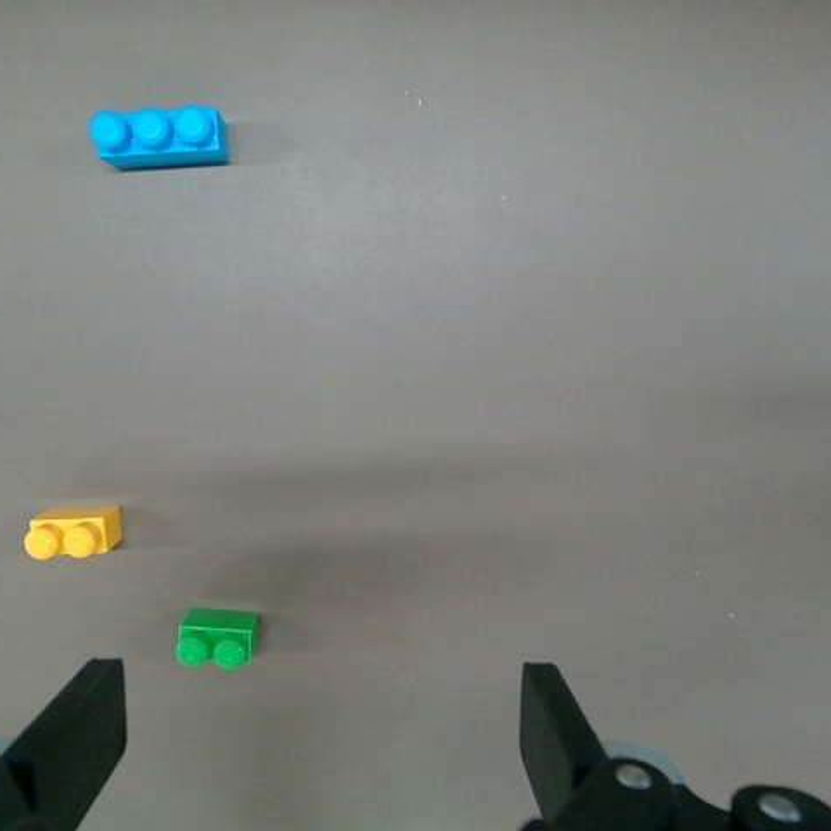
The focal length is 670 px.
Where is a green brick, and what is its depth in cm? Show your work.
Location: (219, 637)
Edge pixels: (177, 636), (255, 640)
Size in pixels = √((255 − 177)² + (640 − 636)²) = 78 px
Physical size ≈ 6.6 cm
Distance from the camera = focal length × physical size / size in pixels = 670 × 6.6 / 78 = 56.7 cm
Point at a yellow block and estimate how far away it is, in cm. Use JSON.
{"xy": [75, 532], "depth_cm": 54.7}
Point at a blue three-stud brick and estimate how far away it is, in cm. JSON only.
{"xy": [161, 135], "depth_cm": 50.3}
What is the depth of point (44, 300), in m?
0.565
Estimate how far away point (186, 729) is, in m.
0.630
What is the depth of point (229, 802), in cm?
64.3
